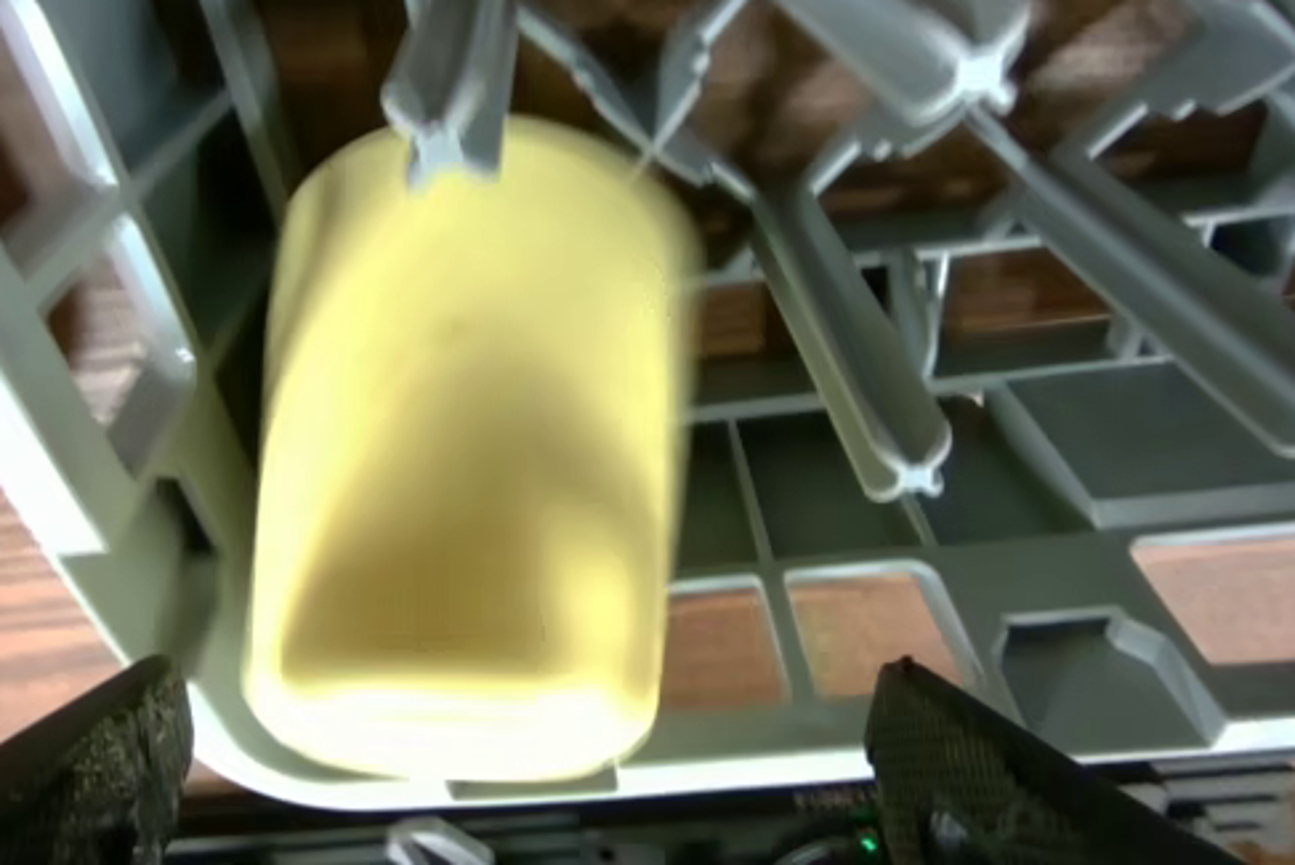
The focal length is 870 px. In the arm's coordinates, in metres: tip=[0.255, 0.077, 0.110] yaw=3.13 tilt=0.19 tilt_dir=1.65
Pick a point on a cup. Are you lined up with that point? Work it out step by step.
Cup: pixel (466, 440)
Where the gripper would land: (525, 598)
Error right in the picture ≈ -0.007 m
Error up in the picture ≈ 0.010 m
Picture right, in the arm's axes = (cos(yaw), sin(yaw)) = (cos(3.13), sin(3.13)) = (-1.000, 0.012)
Picture up, in the arm's axes = (-sin(yaw), cos(yaw)) = (-0.012, -1.000)
Move = error right * picture right + error up * picture up = -0.007 * (-1.000, 0.012) + 0.010 * (-0.012, -1.000) = (0.007, -0.010) m
Target = tip + move = (0.255, 0.077) + (0.007, -0.010) = (0.262, 0.067) m
Distance to move = sqrt(0.007^2 + (-0.010)^2) = 0.012 m
Lined up (within 0.02 m)? 0.012 < 0.02, so yes
